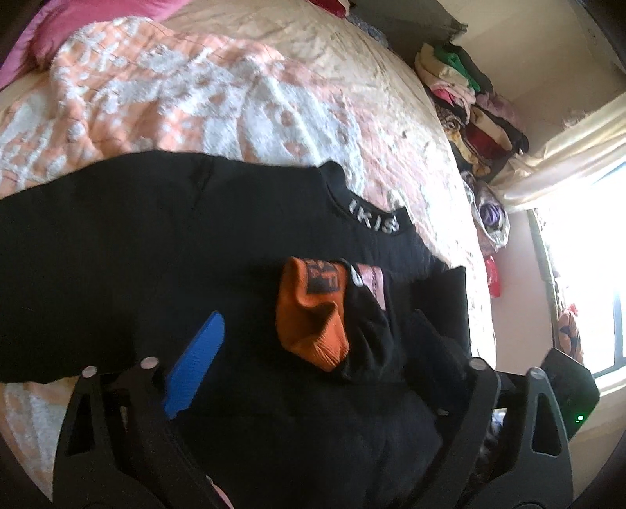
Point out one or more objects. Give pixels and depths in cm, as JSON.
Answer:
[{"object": "orange cuff", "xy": [308, 317], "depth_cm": 16.7}]

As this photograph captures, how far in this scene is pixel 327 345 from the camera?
0.162 meters

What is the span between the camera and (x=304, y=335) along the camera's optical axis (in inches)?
6.37

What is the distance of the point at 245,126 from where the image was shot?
227 mm

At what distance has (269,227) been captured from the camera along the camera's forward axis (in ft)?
0.622

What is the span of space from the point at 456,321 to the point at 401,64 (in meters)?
1.423

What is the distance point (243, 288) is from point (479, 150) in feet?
5.945

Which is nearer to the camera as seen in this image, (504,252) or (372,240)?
(372,240)

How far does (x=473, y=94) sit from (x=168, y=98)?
164.1cm

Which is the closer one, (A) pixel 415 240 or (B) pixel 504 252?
(A) pixel 415 240

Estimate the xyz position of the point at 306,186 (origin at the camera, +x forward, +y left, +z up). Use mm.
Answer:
(222, 6, 59)

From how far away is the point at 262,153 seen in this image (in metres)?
0.228

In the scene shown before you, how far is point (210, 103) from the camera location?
21.0 centimetres

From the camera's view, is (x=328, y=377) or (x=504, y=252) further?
(x=504, y=252)

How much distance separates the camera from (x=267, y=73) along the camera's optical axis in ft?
0.902

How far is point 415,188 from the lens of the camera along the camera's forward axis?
0.420m

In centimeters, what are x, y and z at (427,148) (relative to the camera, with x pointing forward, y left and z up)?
(59.3, -33.2, 29.2)

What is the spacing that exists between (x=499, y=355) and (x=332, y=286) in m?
1.753
